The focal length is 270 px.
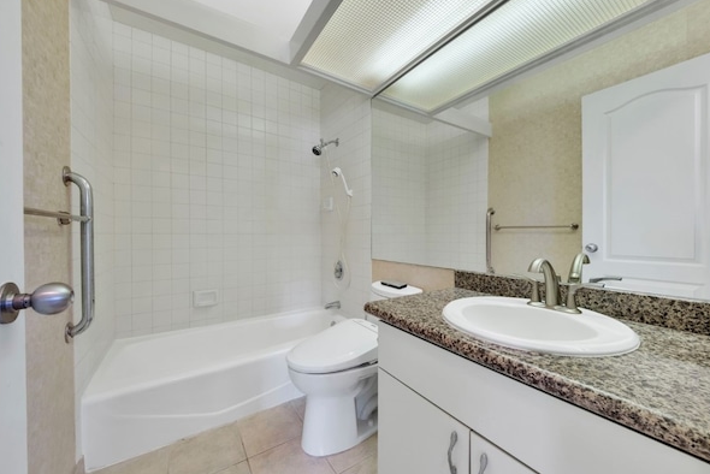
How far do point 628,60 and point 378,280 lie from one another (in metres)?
1.47

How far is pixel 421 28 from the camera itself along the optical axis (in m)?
1.21

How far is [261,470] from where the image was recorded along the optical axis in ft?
3.85

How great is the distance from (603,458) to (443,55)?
1.53 meters

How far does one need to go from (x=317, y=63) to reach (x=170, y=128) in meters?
1.11

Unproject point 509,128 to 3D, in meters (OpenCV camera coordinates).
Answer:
(0.66, -0.46, 1.12)

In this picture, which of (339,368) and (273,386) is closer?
(339,368)

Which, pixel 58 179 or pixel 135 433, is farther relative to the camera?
pixel 135 433

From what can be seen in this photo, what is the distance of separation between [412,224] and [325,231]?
97cm

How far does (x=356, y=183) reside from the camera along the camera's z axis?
6.46 feet

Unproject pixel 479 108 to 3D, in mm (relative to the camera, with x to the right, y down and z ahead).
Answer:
(589, -600, 1253)

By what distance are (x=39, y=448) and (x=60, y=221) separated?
2.33 ft

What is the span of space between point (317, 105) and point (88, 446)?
8.24ft

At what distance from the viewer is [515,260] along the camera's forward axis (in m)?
1.06

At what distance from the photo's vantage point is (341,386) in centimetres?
121

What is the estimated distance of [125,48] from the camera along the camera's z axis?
5.60ft

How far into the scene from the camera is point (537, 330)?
82 centimetres

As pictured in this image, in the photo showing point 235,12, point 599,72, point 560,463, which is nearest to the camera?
point 560,463

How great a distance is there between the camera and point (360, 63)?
4.85ft

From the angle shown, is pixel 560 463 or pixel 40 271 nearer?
pixel 560 463

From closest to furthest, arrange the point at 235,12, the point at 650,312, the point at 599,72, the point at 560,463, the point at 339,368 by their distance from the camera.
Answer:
1. the point at 560,463
2. the point at 650,312
3. the point at 599,72
4. the point at 339,368
5. the point at 235,12

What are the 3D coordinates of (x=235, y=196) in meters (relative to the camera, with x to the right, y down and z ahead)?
(-0.89, -0.30, 2.06)

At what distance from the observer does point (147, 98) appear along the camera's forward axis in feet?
5.82
